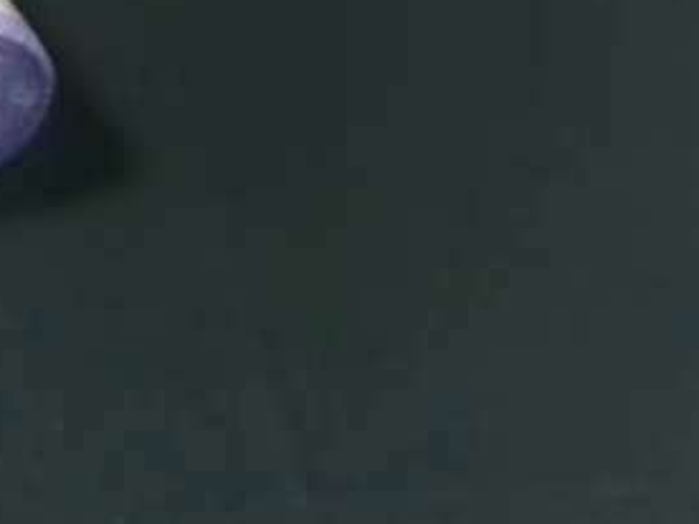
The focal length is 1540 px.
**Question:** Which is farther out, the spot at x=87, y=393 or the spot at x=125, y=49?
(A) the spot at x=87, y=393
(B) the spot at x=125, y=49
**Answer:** (B)

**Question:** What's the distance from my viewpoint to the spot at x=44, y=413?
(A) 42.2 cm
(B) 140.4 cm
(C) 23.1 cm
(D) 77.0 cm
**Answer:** (A)

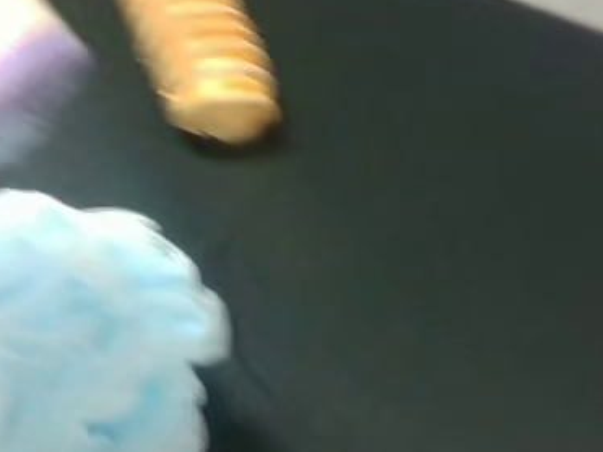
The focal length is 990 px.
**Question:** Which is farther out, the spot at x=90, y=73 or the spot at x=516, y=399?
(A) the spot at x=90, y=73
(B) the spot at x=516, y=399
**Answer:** (A)

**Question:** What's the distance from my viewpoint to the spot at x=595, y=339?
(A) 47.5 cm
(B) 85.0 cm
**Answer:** (A)

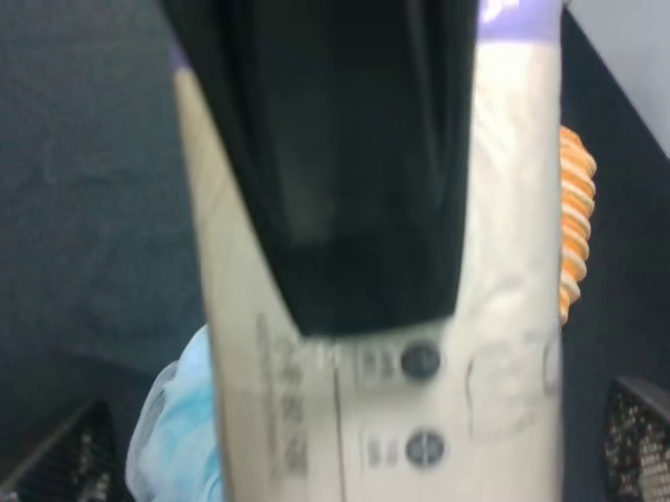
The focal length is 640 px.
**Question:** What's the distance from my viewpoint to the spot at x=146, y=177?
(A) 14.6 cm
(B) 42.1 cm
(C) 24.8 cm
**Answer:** (B)

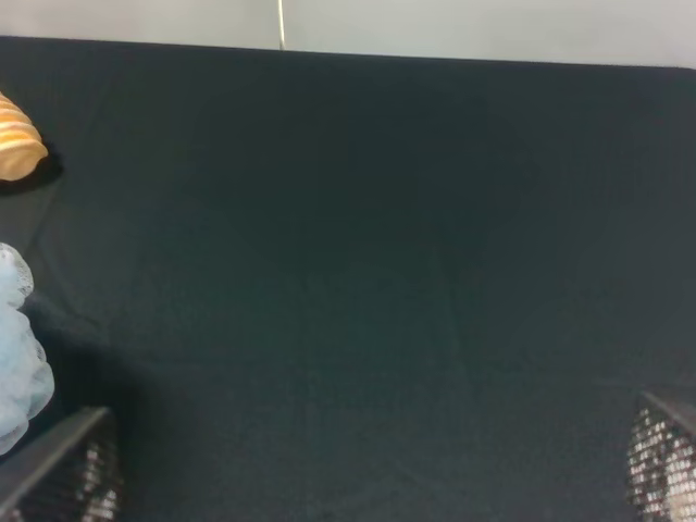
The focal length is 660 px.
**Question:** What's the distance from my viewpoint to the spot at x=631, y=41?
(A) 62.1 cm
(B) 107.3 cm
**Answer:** (A)

